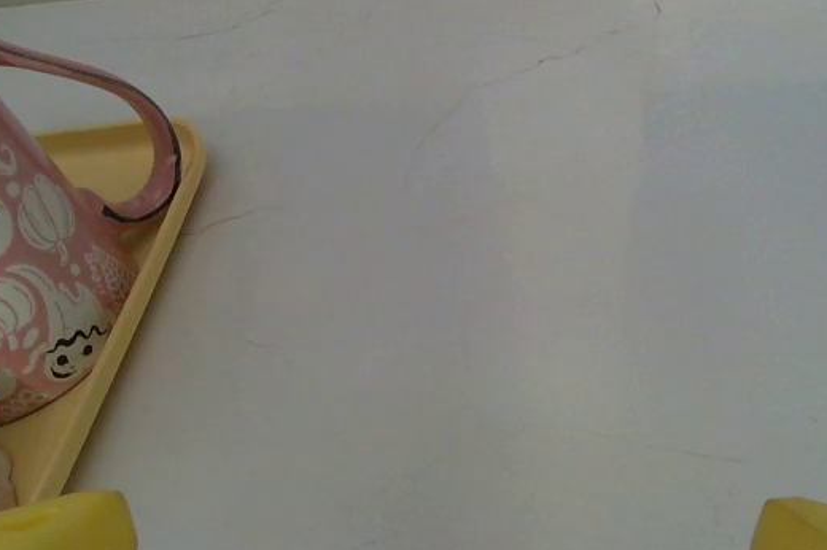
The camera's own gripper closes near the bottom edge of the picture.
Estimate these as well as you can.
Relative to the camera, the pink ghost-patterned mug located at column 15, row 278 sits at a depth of 18.0 centimeters.
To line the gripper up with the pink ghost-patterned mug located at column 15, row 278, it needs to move 12.4 centimeters left.
